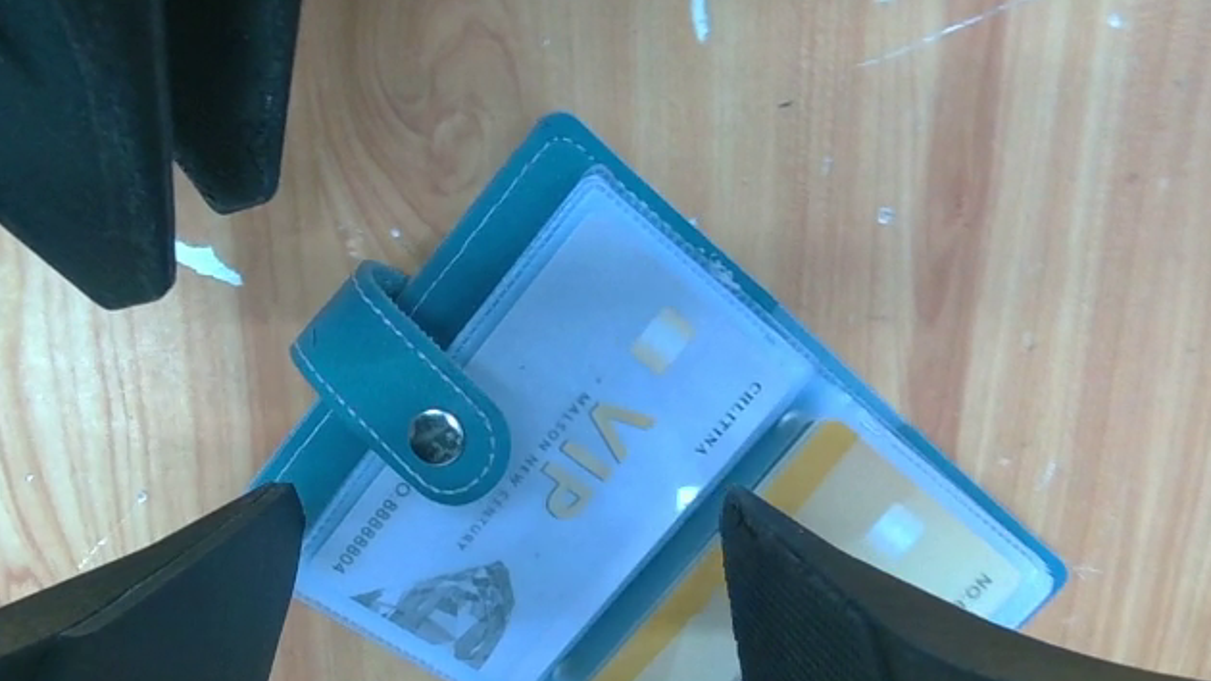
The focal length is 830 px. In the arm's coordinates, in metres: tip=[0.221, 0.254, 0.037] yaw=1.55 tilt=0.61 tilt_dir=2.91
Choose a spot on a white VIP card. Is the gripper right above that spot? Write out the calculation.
White VIP card: at (635, 374)
Where the gripper would land: (497, 485)
Error right in the picture ≈ 0.027 m
Error up in the picture ≈ 0.021 m
Picture right, in the arm's axes = (cos(yaw), sin(yaw)) = (cos(1.55), sin(1.55)) = (0.021, 1.000)
Picture up, in the arm's axes = (-sin(yaw), cos(yaw)) = (-1.000, 0.021)
Move = error right * picture right + error up * picture up = 0.027 * (0.021, 1.000) + 0.021 * (-1.000, 0.021) = (-0.020, 0.027) m
New position = tip + move = (0.221, 0.254) + (-0.020, 0.027) = (0.201, 0.281) m
Distance to move = sqrt((-0.020)^2 + 0.027^2) = 0.034 m
Lined up (within 0.02 m)? 0.034 >= 0.02, so no
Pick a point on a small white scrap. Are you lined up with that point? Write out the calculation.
Small white scrap: at (198, 258)
Where the gripper would land: (497, 485)
Error right in the picture ≈ -0.053 m
Error up in the picture ≈ 0.042 m
Picture right, in the arm's axes = (cos(yaw), sin(yaw)) = (cos(1.55), sin(1.55)) = (0.021, 1.000)
Picture up, in the arm's axes = (-sin(yaw), cos(yaw)) = (-1.000, 0.021)
Move = error right * picture right + error up * picture up = -0.053 * (0.021, 1.000) + 0.042 * (-1.000, 0.021) = (-0.043, -0.052) m
New position = tip + move = (0.221, 0.254) + (-0.043, -0.052) = (0.178, 0.202) m
Distance to move = sqrt((-0.043)^2 + (-0.052)^2) = 0.067 m
Lined up (within 0.02 m)? 0.067 >= 0.02, so no
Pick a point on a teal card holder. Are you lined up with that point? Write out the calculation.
Teal card holder: at (414, 451)
Where the gripper would land: (497, 485)
Error right in the picture ≈ -0.015 m
Error up in the picture ≈ 0.013 m
Picture right, in the arm's axes = (cos(yaw), sin(yaw)) = (cos(1.55), sin(1.55)) = (0.021, 1.000)
Picture up, in the arm's axes = (-sin(yaw), cos(yaw)) = (-1.000, 0.021)
Move = error right * picture right + error up * picture up = -0.015 * (0.021, 1.000) + 0.013 * (-1.000, 0.021) = (-0.013, -0.015) m
New position = tip + move = (0.221, 0.254) + (-0.013, -0.015) = (0.208, 0.239) m
Distance to move = sqrt((-0.013)^2 + (-0.015)^2) = 0.01985 m
Lined up (within 0.02 m)? 0.01985 < 0.02, so yes
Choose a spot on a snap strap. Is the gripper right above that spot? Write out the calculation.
Snap strap: at (381, 370)
Where the gripper would land: (497, 485)
Error right in the picture ≈ -0.020 m
Error up in the picture ≈ 0.027 m
Picture right, in the arm's axes = (cos(yaw), sin(yaw)) = (cos(1.55), sin(1.55)) = (0.021, 1.000)
Picture up, in the arm's axes = (-sin(yaw), cos(yaw)) = (-1.000, 0.021)
Move = error right * picture right + error up * picture up = -0.020 * (0.021, 1.000) + 0.027 * (-1.000, 0.021) = (-0.027, -0.019) m
New position = tip + move = (0.221, 0.254) + (-0.027, -0.019) = (0.194, 0.235) m
Distance to move = sqrt((-0.027)^2 + (-0.019)^2) = 0.033 m
Lined up (within 0.02 m)? 0.033 >= 0.02, so no
